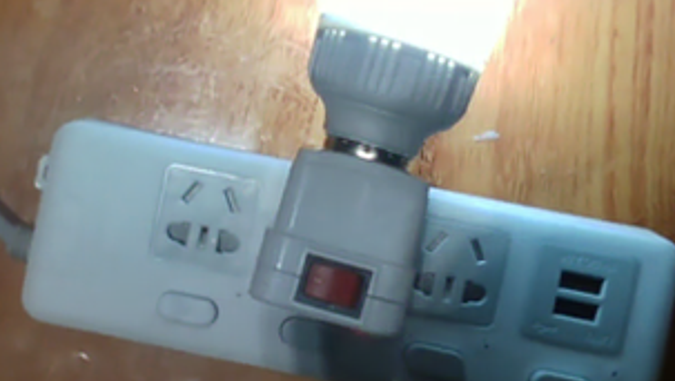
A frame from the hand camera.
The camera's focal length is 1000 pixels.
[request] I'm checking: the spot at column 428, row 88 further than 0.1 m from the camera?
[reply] yes
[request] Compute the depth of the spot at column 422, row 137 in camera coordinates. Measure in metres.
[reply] 0.290 m
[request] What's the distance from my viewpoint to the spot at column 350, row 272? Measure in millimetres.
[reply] 276 mm
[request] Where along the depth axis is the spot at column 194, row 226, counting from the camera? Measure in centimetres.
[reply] 33.7 cm
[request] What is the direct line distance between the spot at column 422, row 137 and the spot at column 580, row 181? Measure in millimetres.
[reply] 103 mm
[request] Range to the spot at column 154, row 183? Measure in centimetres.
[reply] 33.7 cm
